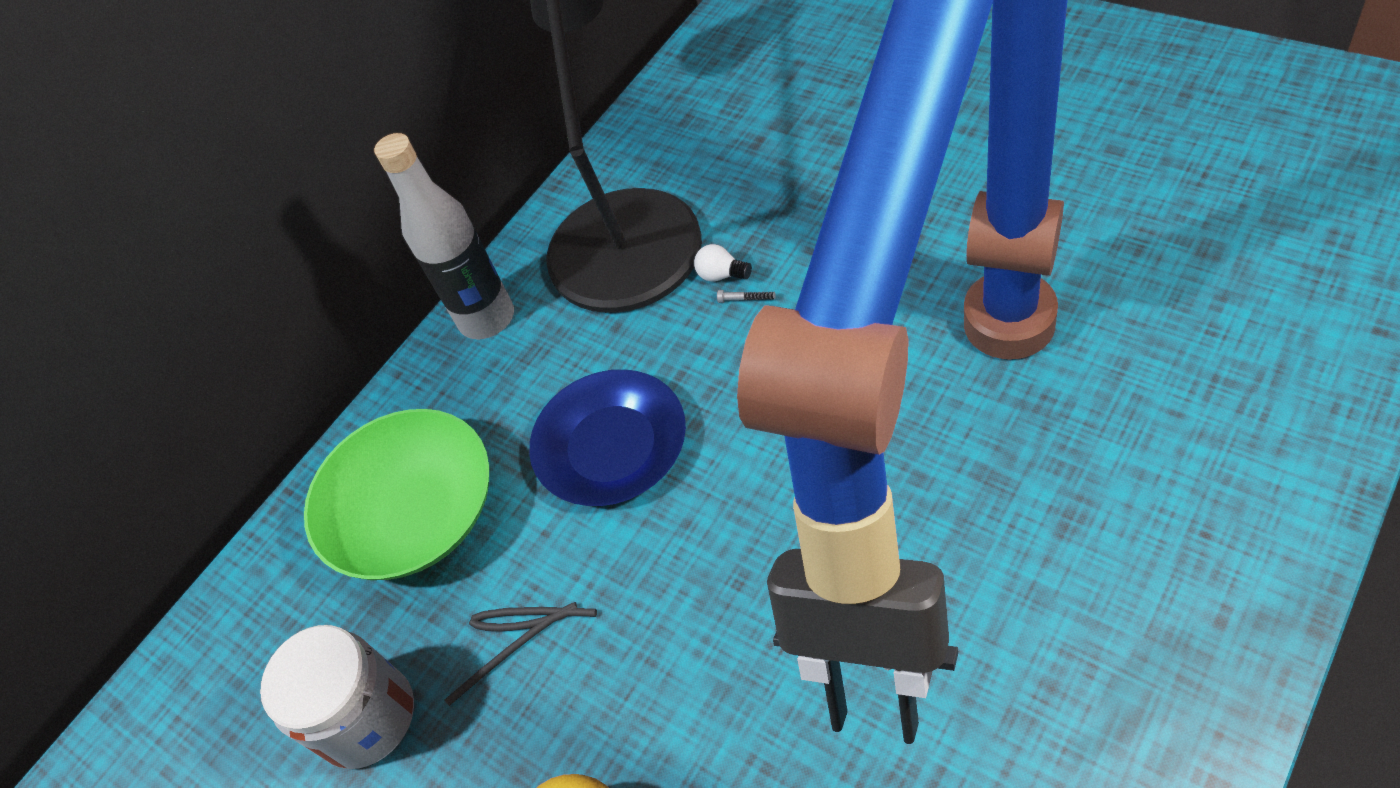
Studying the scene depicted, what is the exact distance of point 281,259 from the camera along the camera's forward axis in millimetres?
1136

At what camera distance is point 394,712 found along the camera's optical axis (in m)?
0.857

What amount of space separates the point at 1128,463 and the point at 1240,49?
0.512 metres

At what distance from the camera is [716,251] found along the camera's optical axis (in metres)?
1.066

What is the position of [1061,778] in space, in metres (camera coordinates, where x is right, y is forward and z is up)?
(0.251, 0.774, -0.267)

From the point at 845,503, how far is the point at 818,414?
2.32 inches

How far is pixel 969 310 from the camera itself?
0.971 m

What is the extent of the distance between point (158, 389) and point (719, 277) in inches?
21.61

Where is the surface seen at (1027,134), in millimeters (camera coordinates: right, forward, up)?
(230, 781, 182)

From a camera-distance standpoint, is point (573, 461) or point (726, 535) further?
point (573, 461)

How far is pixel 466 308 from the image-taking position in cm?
106.5

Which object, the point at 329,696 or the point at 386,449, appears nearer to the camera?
the point at 329,696

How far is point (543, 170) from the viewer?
4.715 ft

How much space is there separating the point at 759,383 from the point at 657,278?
0.591m

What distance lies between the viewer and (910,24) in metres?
0.519

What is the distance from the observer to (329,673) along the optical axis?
81.8cm

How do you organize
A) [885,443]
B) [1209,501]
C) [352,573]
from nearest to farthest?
[885,443] → [1209,501] → [352,573]
